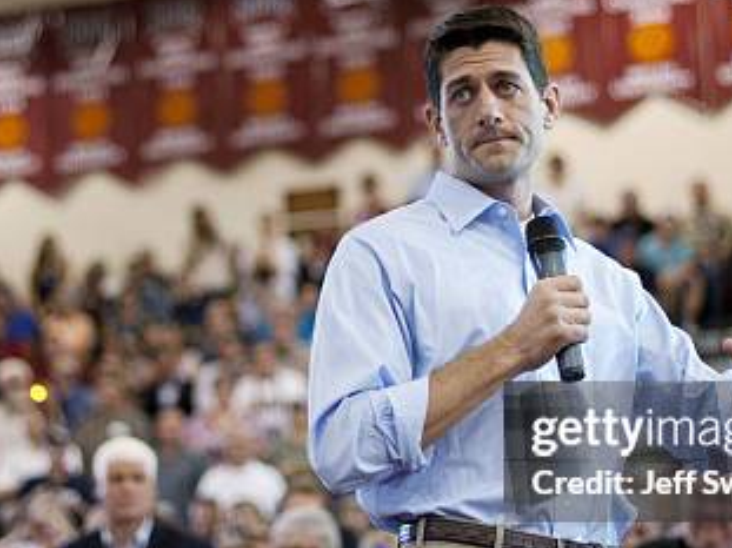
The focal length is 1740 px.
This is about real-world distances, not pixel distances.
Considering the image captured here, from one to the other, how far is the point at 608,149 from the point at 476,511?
11348mm

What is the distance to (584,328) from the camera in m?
2.30

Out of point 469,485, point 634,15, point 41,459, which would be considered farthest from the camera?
point 634,15

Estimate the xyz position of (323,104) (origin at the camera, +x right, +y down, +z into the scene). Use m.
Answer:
(-0.35, -1.40, 14.40)

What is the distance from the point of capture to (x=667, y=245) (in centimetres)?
1201

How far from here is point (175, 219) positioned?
588 inches

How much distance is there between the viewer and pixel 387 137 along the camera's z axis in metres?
14.1

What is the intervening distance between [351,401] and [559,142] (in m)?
11.5

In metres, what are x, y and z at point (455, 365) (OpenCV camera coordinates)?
(0.12, 0.12, 2.30)

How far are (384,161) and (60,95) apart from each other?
10.4ft

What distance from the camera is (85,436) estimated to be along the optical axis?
10113 millimetres

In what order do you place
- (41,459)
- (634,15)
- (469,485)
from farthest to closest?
(634,15), (41,459), (469,485)

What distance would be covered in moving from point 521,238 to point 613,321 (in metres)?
0.18

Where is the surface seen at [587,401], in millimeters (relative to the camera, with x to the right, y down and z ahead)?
(302, 174, 2373)

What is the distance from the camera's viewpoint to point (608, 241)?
39.8 ft

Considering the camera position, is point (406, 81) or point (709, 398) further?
point (406, 81)

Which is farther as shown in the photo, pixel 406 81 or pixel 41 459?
pixel 406 81

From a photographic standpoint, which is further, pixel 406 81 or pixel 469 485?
pixel 406 81

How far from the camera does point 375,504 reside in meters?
2.41

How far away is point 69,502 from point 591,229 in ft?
17.1

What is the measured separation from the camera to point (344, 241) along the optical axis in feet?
8.25

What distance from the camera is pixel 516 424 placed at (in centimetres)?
236

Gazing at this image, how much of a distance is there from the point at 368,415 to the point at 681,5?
37.3 ft
